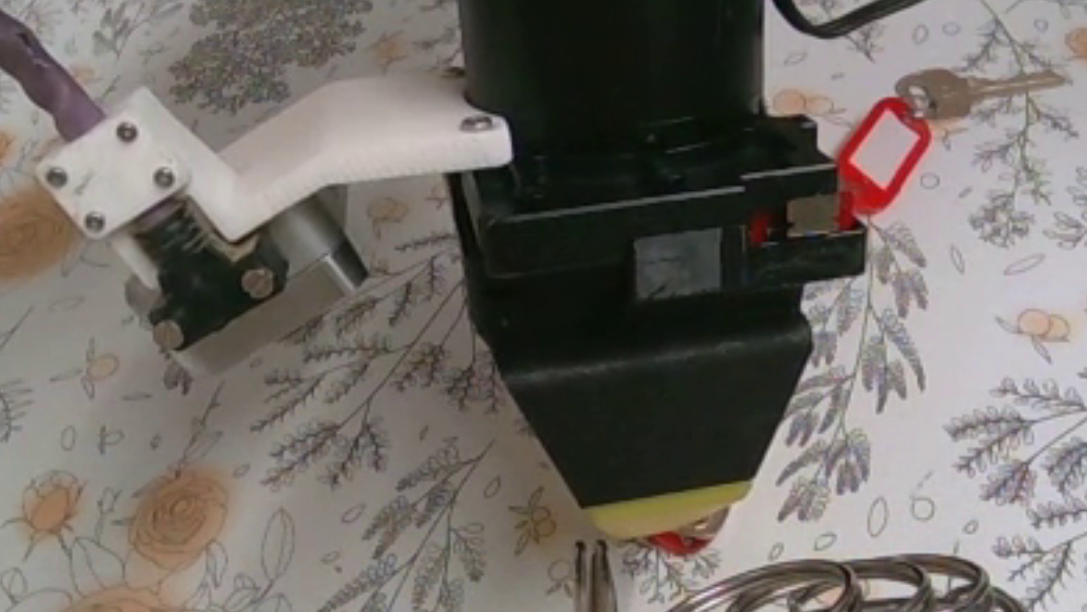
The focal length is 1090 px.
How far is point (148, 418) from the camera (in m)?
0.312
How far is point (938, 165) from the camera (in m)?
0.340
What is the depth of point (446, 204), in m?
0.355
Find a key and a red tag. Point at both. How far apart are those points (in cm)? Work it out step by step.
Key: at (935, 93), depth: about 36.2 cm
Red tag: at (891, 137), depth: about 34.1 cm
Gap in the image plane: about 2.8 cm
Depth gap = 36.2 - 34.1 = 2.1 cm
Total distance = sqrt(gap in the image plane^2 + depth gap^2) = sqrt(2.8^2 + 2.1^2) = 3.5 cm
